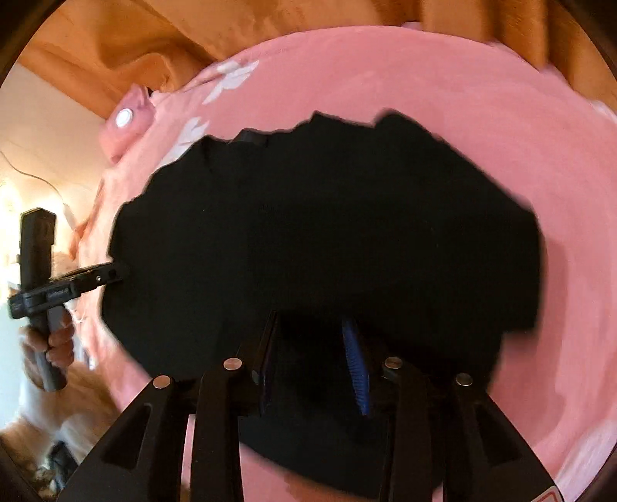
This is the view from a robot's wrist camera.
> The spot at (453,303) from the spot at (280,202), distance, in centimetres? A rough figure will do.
They're about 11 centimetres apart.
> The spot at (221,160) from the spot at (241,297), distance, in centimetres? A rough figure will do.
They're about 11 centimetres apart.
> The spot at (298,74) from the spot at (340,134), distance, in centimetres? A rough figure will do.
They're about 12 centimetres apart.
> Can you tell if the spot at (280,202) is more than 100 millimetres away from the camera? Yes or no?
Yes
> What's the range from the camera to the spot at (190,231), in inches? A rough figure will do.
Maybe 7 inches.
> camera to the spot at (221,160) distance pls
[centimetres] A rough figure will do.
It's 17 centimetres away.
